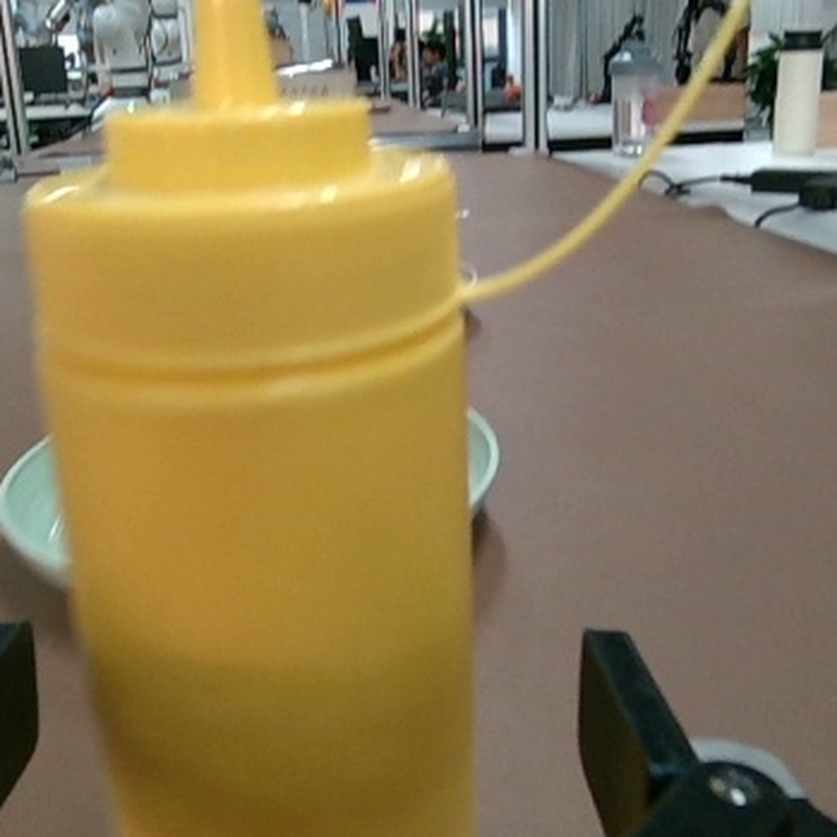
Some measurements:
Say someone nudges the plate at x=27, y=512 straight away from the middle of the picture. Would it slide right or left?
left
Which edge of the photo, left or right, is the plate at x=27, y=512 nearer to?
left
